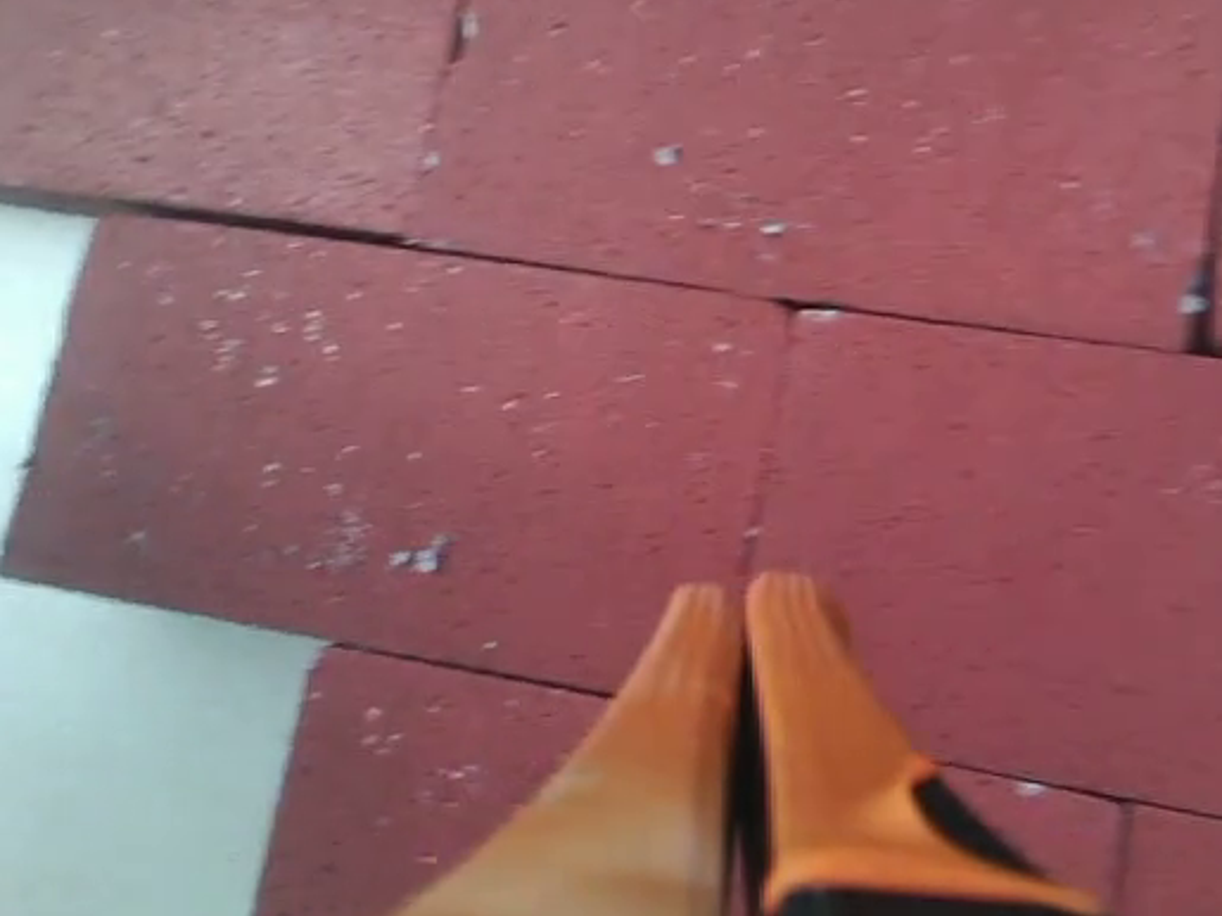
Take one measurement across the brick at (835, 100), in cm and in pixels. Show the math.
Real span ≈ 22.9 cm
Opposite edges: (467, 53), (1211, 150)
Span in pixels = √((1211 - 467)² + (150 - 53)²) = 750 px
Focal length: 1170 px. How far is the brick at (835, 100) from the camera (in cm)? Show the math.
Depth = focal length · real span / span in pixels = 1170 · 22.9 / 750 = 35.7 cm
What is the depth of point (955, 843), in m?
0.073
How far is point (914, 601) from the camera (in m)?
0.329
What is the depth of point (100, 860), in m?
0.405
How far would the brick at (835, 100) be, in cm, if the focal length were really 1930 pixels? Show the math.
Depth = focal length · real span / span in pixels = 1930 · 22.9 / 750 = 58.9 cm
